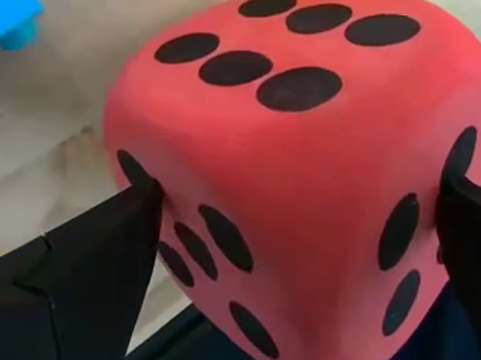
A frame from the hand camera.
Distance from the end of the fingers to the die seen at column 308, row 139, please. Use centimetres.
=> approx. 3.3 centimetres
